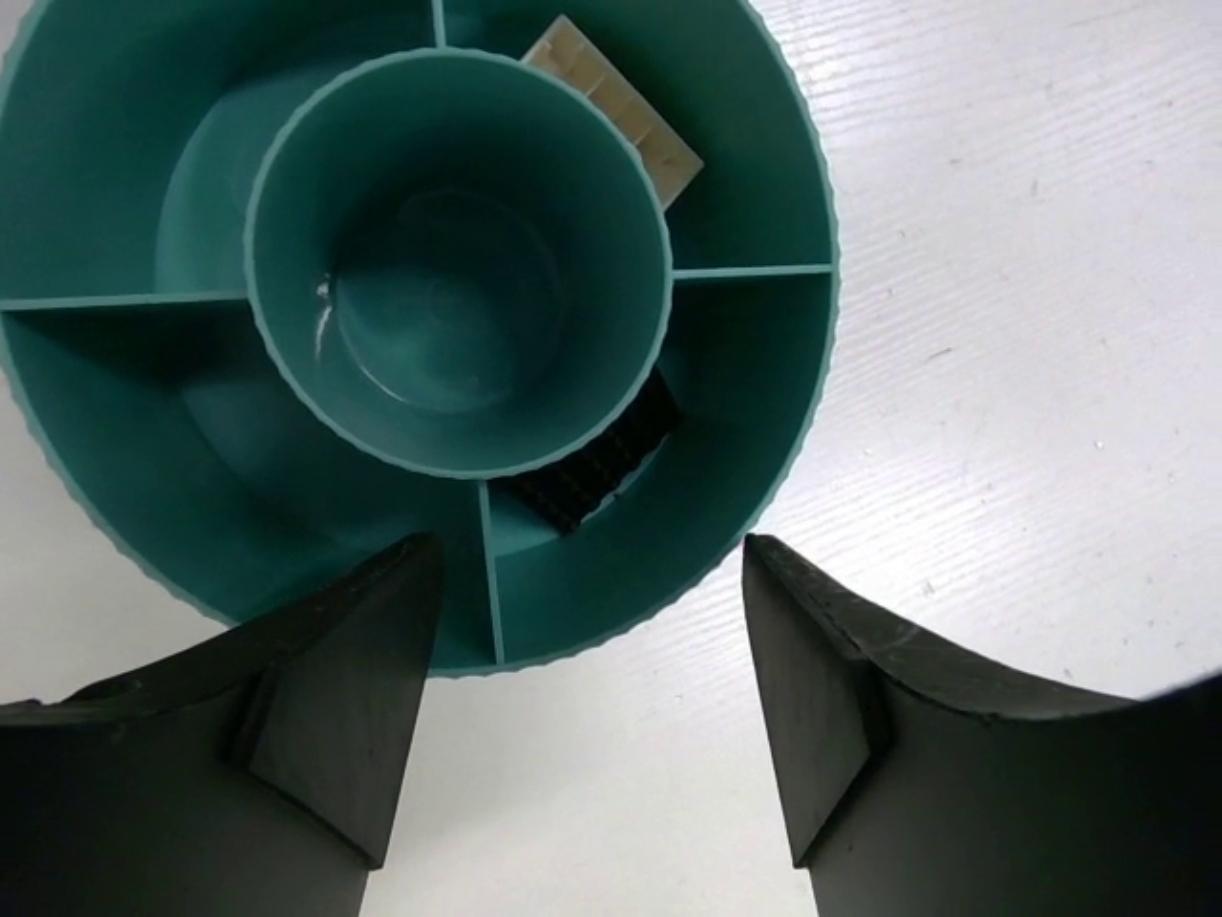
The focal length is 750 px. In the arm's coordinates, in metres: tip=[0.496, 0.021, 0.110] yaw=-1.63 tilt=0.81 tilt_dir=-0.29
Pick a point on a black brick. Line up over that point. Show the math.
Black brick: pixel (594, 469)
Going straight down, the gripper lands at: (548, 507)
Error right in the image: about 0.012 m
Error up in the image: about 0.010 m
Image right, in the arm's axes = (cos(yaw), sin(yaw)) = (cos(-1.63), sin(-1.63)) = (-0.059, -0.998)
Image up, in the arm's axes = (-sin(yaw), cos(yaw)) = (0.998, -0.059)
Move = error right * image right + error up * image up = 0.012 * (-0.059, -0.998) + 0.010 * (0.998, -0.059) = (0.009, -0.013) m
Goal = tip + move = (0.496, 0.021) + (0.009, -0.013) = (0.505, 0.008) m
Length of the move = sqrt(0.009^2 + (-0.013)^2) = 0.016 m
Lined up to begin with (within 0.02 m)? 0.016 < 0.02, so yes
